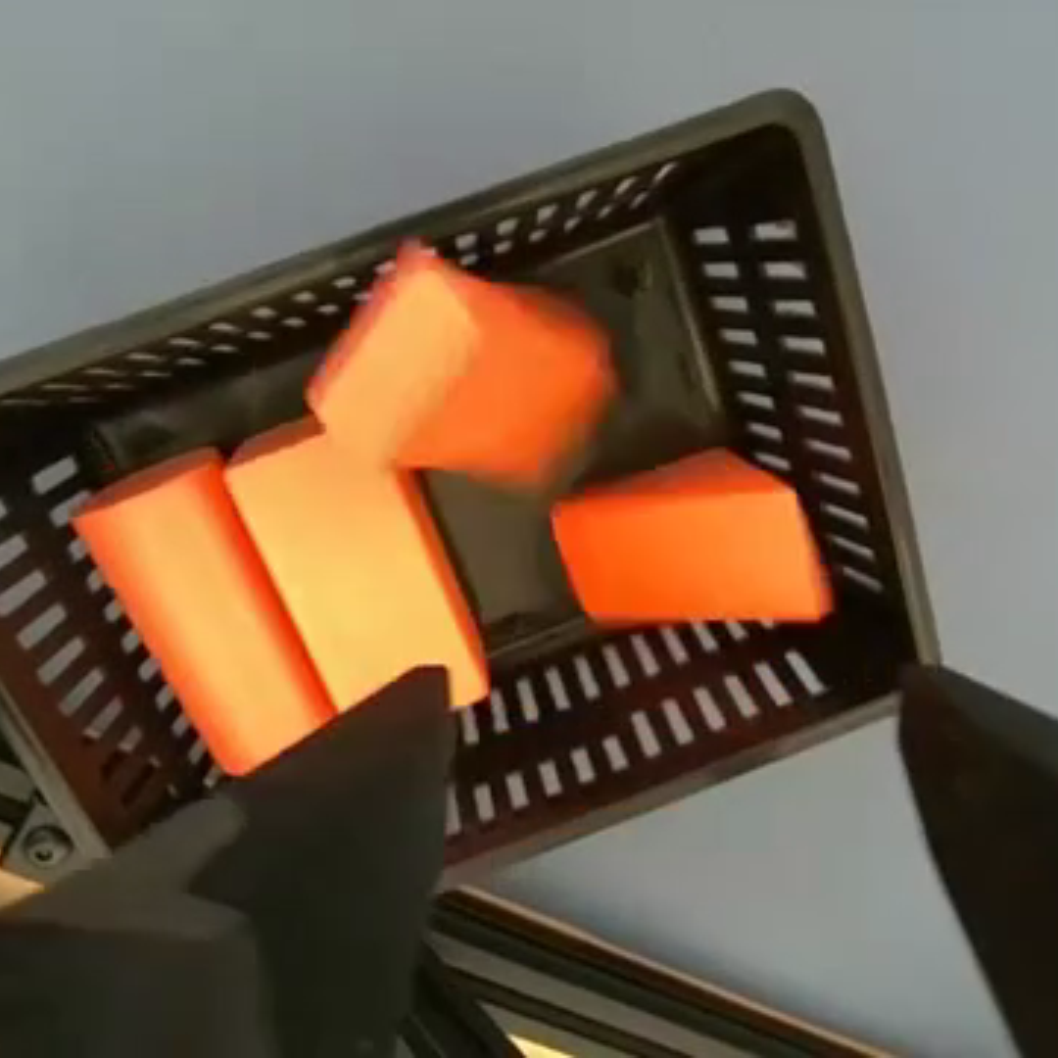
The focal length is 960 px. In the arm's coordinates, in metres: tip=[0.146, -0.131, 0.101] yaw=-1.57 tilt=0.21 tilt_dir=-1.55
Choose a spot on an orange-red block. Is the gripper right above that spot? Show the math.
Orange-red block: at (686, 542)
Where the gripper would land: (545, 477)
Offset right in the image ≈ 0.025 m
Offset up in the image ≈ -0.009 m
Image right, in the arm's axes = (cos(yaw), sin(yaw)) = (cos(-1.57), sin(-1.57)) = (0.001, -1.000)
Image up, in the arm's axes = (-sin(yaw), cos(yaw)) = (1.000, 0.001)
Move = offset right · image right + offset up · image up = 0.025 · (0.001, -1.000) + (-0.009) · (1.000, 0.001) = (-0.009, -0.025) m
Goal = tip + move = (0.146, -0.131) + (-0.009, -0.025) = (0.137, -0.156) m
Length of the move = √((-0.009)² + (-0.025)²) = 0.027 m
Lined up (within 0.02 m)? 0.027 ≥ 0.02, so no
